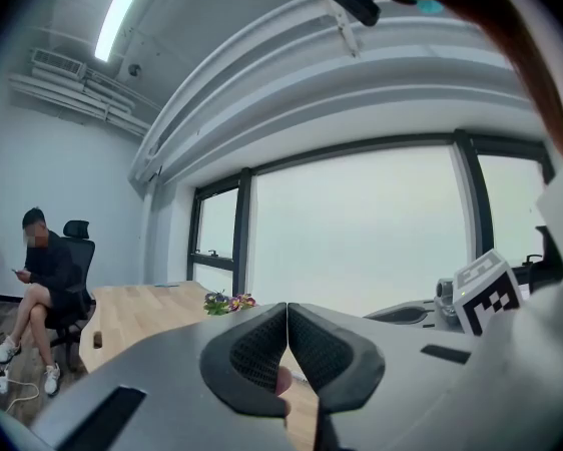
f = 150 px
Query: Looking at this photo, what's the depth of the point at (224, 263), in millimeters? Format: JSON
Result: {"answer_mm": 1340}
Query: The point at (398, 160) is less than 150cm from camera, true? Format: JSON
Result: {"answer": true}
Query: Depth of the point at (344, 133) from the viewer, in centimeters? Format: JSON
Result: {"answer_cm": 84.4}
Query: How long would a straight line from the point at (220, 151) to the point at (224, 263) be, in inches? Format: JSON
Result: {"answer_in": 39.2}
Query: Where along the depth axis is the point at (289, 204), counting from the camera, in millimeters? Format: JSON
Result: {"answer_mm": 1166}
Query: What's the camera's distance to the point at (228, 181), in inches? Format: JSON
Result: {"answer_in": 58.3}
